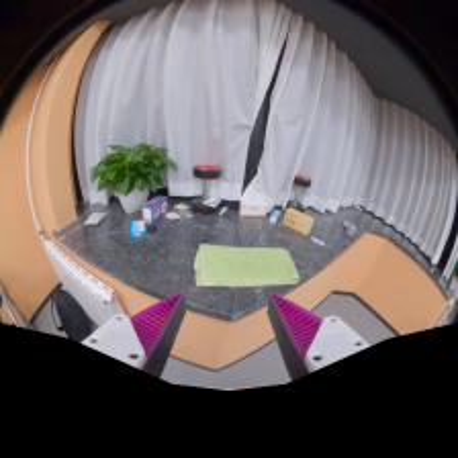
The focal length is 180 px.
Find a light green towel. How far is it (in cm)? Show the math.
Position in the image: (246, 264)
Edges: (194, 264), (297, 270)
Size in the image = sqrt((297 - 194)^2 + (270 - 264)^2) = 103 px
True size: about 40.5 cm
Distance = focal length * true size / size in the image = 180 * 40.5 / 103 = 70.8 cm
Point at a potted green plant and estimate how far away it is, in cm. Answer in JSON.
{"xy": [133, 168], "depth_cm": 74.5}
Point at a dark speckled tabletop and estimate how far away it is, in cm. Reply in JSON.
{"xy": [154, 256], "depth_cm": 67.2}
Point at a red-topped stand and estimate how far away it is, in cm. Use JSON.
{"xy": [207, 180], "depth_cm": 100.3}
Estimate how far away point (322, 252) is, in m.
0.85
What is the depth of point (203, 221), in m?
0.96
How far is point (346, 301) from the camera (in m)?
1.62
